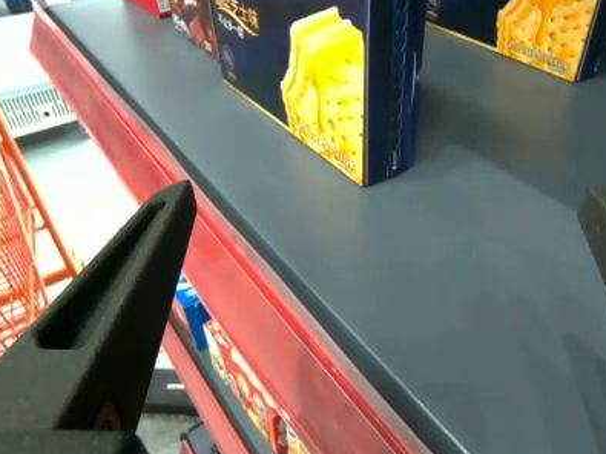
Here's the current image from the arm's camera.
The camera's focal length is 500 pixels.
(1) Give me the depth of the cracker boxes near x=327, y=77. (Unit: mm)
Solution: 251
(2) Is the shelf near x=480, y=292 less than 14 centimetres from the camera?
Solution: no
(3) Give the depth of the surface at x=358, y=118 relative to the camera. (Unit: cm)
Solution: 24.3
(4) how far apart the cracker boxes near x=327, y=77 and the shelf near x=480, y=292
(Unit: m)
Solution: 0.129
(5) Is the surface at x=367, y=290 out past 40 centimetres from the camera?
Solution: no
